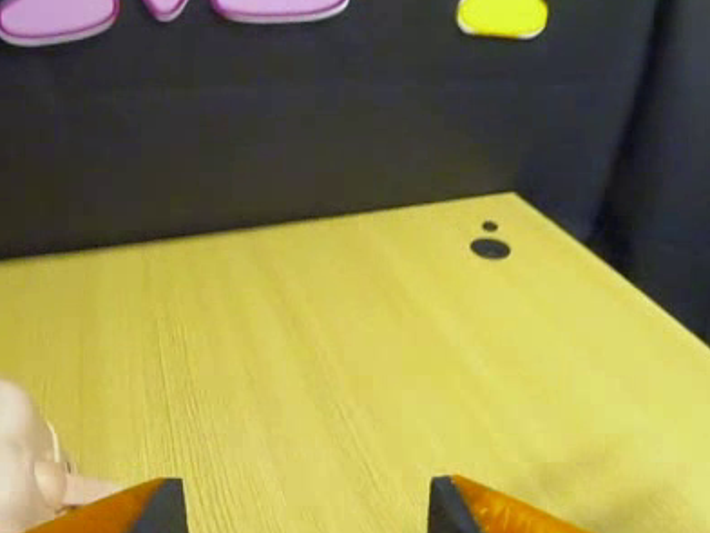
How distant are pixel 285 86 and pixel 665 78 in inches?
26.42

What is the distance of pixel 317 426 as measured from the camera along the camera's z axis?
0.505 m

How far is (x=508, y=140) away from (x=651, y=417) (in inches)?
19.87

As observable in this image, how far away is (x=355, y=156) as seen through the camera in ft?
2.461

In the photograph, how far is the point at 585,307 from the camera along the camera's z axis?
69.5cm

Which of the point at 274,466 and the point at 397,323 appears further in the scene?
the point at 397,323

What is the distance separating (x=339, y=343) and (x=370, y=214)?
0.289m

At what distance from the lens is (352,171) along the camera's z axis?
763mm

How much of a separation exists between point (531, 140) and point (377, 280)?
1.238 ft

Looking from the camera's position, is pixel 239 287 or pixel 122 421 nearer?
pixel 122 421

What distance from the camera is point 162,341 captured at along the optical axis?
0.575m

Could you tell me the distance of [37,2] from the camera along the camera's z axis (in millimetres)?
450

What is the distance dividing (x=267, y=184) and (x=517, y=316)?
1.167 ft

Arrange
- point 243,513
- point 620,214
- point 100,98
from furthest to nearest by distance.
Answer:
point 620,214 → point 100,98 → point 243,513

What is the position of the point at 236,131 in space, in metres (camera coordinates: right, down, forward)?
(-0.137, -0.176, 0.653)

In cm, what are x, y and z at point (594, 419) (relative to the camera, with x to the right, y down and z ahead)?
(23.8, 17.5, 53.1)

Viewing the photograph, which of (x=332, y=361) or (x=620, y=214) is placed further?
(x=620, y=214)

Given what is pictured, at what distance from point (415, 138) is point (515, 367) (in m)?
0.370

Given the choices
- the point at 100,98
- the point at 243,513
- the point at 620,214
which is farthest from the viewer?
the point at 620,214

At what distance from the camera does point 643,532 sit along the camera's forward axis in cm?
41.3

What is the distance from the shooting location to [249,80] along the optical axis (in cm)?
61.4

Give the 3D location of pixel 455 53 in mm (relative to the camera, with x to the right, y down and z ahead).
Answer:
(132, -307, 701)

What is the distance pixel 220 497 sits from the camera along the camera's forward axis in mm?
426
